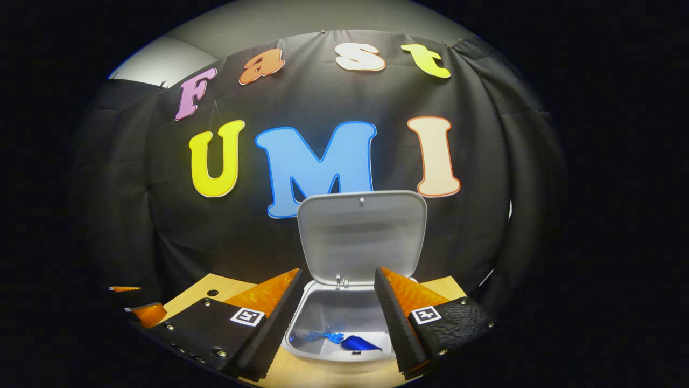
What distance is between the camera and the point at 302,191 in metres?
0.502

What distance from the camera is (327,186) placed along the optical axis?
501 millimetres

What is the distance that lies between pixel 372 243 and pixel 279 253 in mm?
407

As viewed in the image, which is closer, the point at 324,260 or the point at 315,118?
the point at 324,260

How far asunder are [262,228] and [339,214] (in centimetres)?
39.0

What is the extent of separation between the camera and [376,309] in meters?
0.303

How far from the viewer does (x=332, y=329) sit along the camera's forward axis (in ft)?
1.118

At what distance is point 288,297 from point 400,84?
27.18 inches

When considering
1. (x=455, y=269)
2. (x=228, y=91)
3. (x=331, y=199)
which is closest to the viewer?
(x=331, y=199)

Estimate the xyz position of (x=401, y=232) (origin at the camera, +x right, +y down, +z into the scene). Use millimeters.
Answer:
(88, 59, 247)

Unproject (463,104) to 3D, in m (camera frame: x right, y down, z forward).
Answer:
(0.495, -0.436, 0.478)

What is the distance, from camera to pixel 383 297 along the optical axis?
104 mm

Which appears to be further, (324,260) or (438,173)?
(438,173)

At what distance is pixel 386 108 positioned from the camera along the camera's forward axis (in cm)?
47.4

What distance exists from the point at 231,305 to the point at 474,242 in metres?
0.804

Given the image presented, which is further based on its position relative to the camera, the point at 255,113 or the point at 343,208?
the point at 255,113

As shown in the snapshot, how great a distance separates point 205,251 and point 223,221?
199 mm

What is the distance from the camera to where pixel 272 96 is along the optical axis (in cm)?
45.2

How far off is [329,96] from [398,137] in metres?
0.268

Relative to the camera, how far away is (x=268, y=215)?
51.2 centimetres

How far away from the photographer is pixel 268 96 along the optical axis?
451 millimetres

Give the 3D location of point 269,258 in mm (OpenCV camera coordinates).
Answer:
(-260, 239, 534)

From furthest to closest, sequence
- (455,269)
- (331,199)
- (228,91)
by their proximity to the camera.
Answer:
(455,269) → (228,91) → (331,199)
